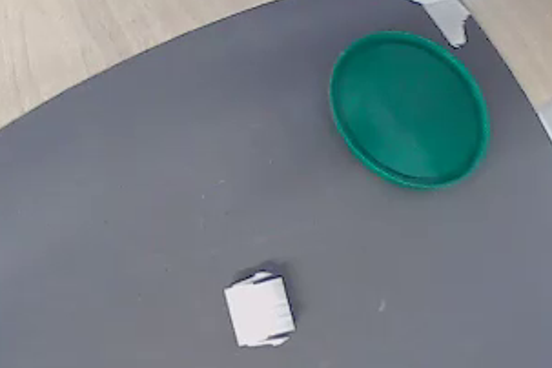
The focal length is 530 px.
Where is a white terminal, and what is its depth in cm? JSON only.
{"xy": [259, 308], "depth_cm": 21.3}
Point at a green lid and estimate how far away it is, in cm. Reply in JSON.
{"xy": [408, 110], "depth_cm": 24.2}
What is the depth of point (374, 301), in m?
0.226
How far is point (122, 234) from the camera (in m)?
0.229
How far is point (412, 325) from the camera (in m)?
0.224
